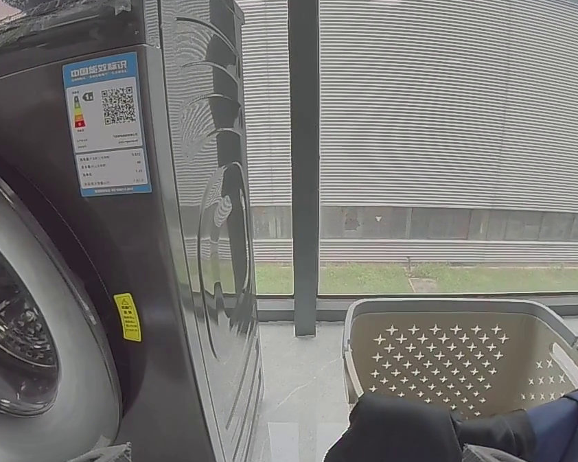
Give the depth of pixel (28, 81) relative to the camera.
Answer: That's 24.5 cm.
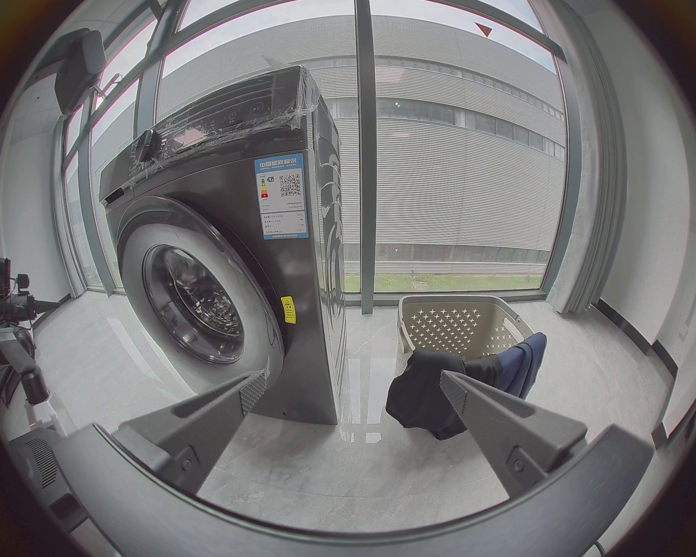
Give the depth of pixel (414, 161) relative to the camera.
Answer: That's 84.2 cm.
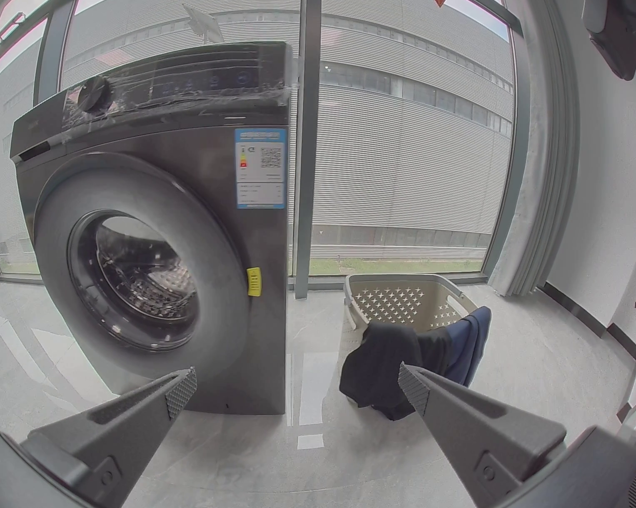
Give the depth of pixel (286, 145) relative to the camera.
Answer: That's 26.6 cm.
